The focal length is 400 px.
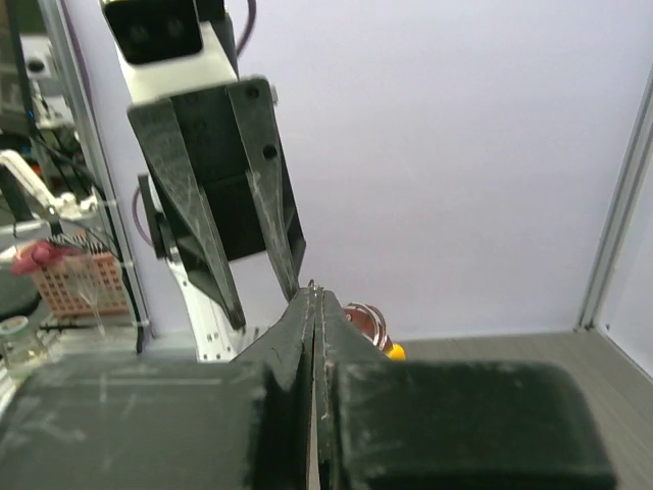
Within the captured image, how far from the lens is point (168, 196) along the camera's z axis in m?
0.199

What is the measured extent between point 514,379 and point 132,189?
2.757 ft

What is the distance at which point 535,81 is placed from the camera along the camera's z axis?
0.714 m

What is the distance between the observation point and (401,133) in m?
0.750

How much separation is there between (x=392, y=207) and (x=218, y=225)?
0.616 m

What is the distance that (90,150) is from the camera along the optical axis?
719 millimetres

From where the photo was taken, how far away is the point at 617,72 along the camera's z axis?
0.711 metres

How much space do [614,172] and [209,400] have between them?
97.6 centimetres

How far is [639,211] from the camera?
2.565ft

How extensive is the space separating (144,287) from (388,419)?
0.920 metres

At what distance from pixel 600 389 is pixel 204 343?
709 mm

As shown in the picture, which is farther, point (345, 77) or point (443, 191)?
point (443, 191)

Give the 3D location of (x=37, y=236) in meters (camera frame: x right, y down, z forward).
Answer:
(-0.517, -0.024, 0.722)

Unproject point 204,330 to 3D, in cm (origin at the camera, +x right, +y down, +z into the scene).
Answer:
(-16.4, 11.3, 56.3)

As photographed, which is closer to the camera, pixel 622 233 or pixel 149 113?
pixel 149 113

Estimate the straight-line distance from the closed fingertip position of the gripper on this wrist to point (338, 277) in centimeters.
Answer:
72.9

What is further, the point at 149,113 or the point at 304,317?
the point at 149,113

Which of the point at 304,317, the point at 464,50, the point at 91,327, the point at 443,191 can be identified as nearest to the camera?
the point at 304,317

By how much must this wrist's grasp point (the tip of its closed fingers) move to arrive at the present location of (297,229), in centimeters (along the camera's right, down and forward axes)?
(-1.3, -3.1, 10.7)

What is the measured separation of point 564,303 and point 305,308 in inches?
39.00

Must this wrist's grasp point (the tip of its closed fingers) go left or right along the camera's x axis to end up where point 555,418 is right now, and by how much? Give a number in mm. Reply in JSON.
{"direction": "right", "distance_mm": 21}

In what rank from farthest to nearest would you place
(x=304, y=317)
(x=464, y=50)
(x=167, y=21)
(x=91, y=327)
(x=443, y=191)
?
1. (x=91, y=327)
2. (x=443, y=191)
3. (x=464, y=50)
4. (x=167, y=21)
5. (x=304, y=317)

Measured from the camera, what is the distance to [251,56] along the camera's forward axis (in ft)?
2.260

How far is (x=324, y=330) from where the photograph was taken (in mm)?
100

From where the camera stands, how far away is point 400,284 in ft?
2.910

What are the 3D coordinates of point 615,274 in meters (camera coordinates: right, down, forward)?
(0.633, 0.053, 0.851)

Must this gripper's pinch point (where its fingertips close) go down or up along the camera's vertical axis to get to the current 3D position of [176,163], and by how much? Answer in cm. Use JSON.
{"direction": "up", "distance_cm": 6.1}
